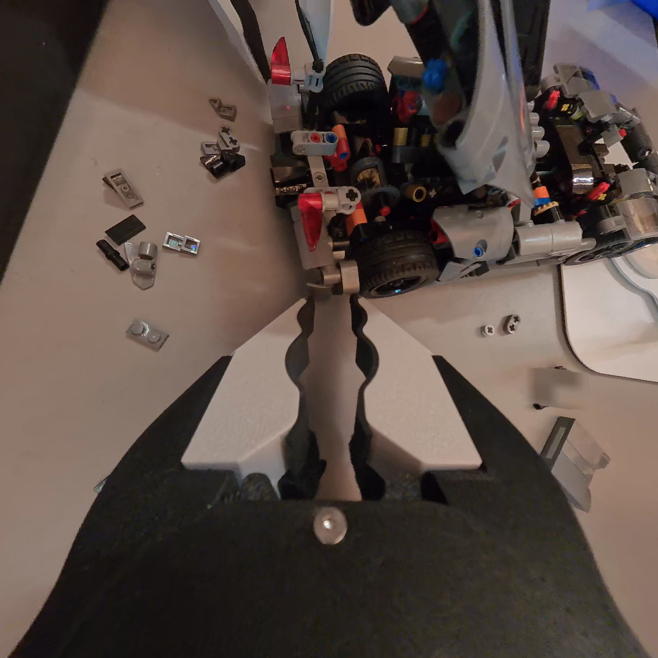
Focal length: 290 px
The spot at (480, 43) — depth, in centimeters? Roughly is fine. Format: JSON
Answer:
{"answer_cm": 6}
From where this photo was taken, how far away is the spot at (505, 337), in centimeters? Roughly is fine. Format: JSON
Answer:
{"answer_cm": 19}
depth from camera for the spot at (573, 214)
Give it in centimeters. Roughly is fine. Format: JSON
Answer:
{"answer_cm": 17}
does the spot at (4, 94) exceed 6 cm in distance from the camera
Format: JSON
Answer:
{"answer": true}
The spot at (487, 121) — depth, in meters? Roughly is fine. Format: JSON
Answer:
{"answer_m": 0.06}
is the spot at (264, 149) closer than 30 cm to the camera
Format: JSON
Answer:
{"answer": true}
